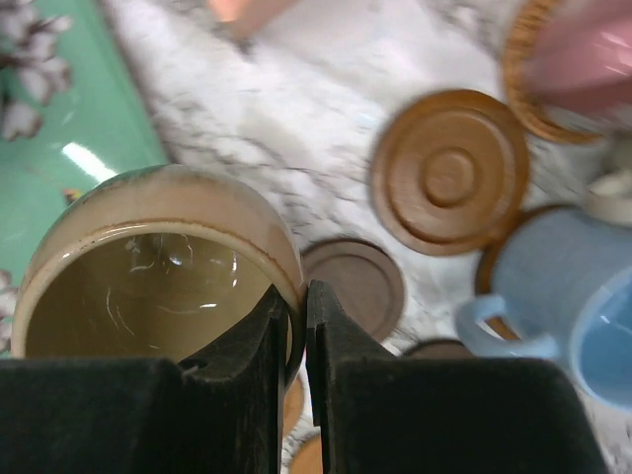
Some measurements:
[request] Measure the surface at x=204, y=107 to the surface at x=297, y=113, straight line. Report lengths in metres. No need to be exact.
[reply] My estimate is 0.06m.
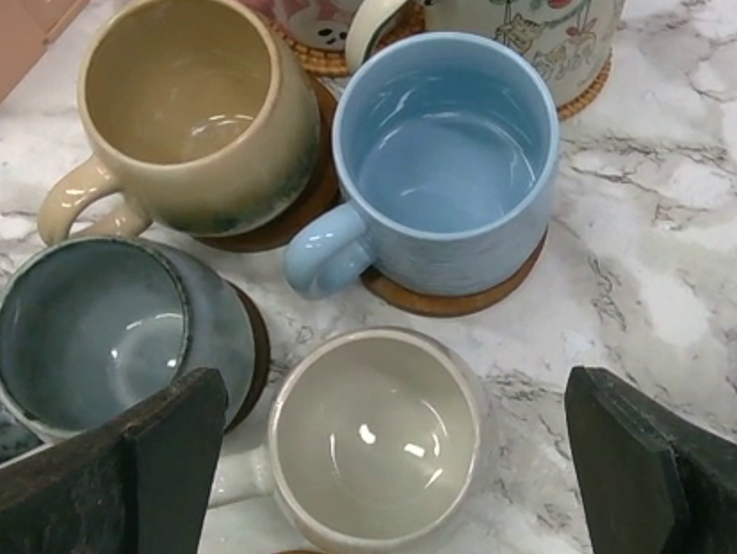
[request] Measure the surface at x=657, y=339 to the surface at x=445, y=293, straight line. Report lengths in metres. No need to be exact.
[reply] My estimate is 0.11m.
